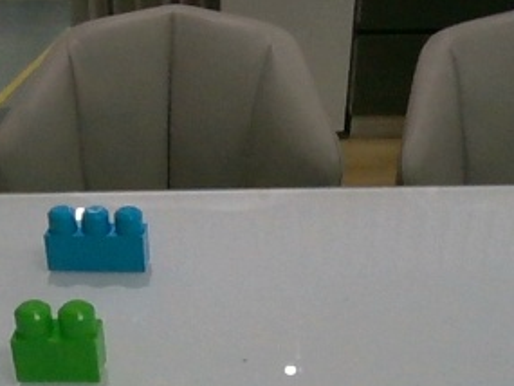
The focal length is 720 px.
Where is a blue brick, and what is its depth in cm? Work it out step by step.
Location: (89, 246)
Edge pixels: (45, 238), (146, 238)
Span in pixels = 146 - 45 = 101 px
Physical span ≈ 9.9 cm
Depth = focal length * physical span / span in pixels = 720 * 9.9 / 101 = 70.6 cm
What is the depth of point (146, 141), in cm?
108.9
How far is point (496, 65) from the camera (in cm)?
104.5
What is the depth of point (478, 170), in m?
1.06
